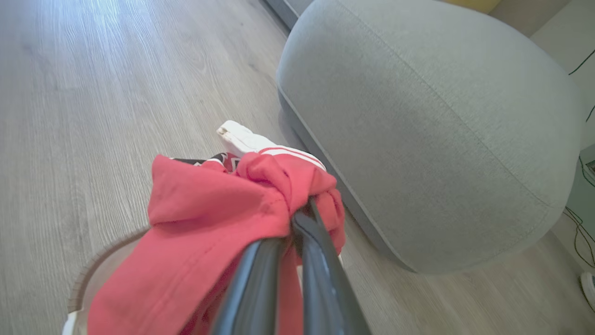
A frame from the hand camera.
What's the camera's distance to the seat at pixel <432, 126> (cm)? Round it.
32
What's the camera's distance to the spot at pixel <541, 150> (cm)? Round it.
29
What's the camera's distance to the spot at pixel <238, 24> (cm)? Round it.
84
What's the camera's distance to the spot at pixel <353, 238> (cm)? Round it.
53
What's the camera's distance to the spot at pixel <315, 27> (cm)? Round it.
42
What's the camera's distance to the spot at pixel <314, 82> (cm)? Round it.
45
